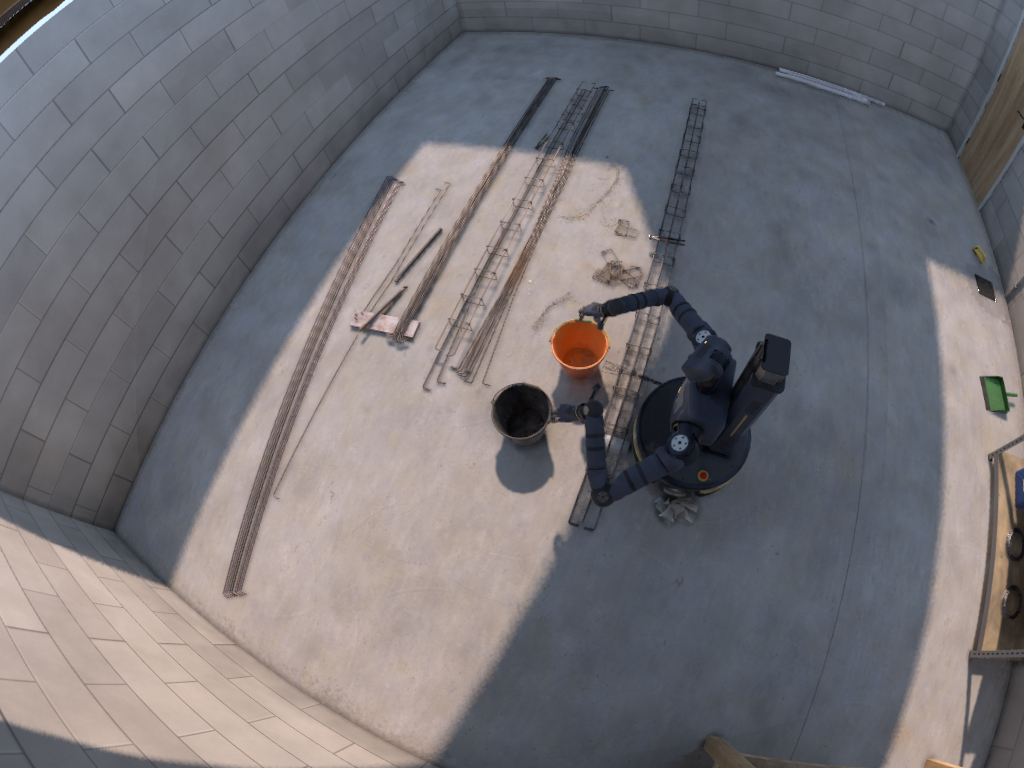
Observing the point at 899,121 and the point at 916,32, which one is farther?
the point at 899,121

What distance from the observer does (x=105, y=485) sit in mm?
2327

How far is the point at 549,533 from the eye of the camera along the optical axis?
2124 millimetres

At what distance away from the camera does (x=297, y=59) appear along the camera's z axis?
2.808 metres

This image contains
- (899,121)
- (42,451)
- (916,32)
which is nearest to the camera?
(42,451)

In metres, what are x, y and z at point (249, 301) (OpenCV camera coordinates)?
(-1.899, -0.597, 3.073)

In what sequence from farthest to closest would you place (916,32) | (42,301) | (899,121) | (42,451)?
(899,121), (916,32), (42,451), (42,301)

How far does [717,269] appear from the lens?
8.627ft

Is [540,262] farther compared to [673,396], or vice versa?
[540,262]

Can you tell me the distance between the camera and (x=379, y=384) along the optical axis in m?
2.600

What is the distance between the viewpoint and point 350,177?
11.535 feet

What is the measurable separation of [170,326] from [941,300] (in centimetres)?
525.2

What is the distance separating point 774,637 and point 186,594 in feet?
10.327

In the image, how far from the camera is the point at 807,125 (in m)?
3.183

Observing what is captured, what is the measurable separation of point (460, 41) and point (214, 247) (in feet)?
12.223

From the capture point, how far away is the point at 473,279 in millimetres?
2829

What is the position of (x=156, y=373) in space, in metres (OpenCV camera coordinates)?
(-2.400, -0.071, 2.614)

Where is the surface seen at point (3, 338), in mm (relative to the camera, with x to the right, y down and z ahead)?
(-2687, -240, 1488)

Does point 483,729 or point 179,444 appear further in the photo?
point 179,444

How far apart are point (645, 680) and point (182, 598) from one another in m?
2.571

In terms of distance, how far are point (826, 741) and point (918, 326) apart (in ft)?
8.084

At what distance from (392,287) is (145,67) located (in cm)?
217.5

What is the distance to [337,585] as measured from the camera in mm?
2132
